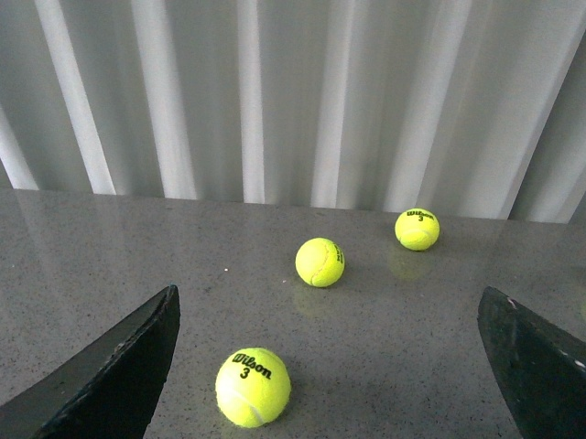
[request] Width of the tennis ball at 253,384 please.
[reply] 65mm
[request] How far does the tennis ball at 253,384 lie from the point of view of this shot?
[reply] 311mm
